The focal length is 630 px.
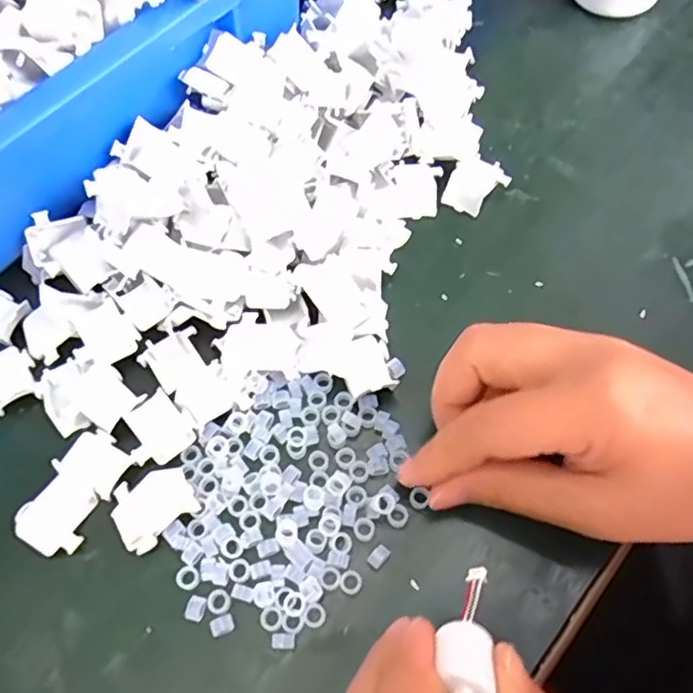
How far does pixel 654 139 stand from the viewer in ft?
1.188

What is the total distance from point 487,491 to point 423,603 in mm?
53

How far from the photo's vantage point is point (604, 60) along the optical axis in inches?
15.70

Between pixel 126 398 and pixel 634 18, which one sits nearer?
pixel 126 398

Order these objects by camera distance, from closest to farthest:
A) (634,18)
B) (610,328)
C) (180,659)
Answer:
(180,659)
(610,328)
(634,18)

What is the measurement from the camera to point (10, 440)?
0.289m

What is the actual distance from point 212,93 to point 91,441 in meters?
0.187

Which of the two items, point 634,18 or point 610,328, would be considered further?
point 634,18

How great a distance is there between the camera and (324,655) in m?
0.245

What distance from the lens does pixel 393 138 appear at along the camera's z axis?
1.134 feet

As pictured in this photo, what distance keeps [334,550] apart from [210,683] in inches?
2.65

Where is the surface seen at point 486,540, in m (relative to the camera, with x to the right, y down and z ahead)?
(0.058, 0.080, 0.262)

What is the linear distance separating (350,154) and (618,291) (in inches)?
6.07

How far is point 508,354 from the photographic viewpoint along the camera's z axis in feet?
0.781

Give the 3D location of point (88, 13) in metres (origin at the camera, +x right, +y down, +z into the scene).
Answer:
(-0.120, -0.155, 0.291)

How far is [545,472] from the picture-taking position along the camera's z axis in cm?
23.3

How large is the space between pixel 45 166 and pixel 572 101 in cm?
29.8

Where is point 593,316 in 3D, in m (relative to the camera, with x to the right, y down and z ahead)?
(0.121, -0.015, 0.311)

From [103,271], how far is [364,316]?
12.9 centimetres

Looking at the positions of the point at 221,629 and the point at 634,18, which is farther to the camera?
the point at 634,18

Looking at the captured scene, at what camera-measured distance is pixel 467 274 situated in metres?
0.324

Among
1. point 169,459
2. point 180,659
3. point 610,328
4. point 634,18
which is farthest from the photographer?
point 634,18

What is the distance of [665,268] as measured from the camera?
0.323 m
